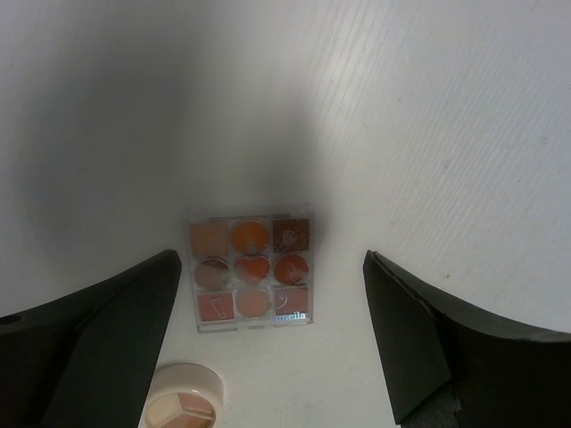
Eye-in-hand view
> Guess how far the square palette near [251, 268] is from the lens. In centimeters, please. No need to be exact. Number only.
19
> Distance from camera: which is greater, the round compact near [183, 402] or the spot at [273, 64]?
round compact near [183, 402]
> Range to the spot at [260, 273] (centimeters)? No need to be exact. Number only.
19
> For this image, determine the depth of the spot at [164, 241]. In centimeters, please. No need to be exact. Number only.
18
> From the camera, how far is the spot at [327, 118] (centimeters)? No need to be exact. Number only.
17
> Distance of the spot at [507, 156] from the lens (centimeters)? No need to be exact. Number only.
18
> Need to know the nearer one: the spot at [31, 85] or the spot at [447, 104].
spot at [31, 85]
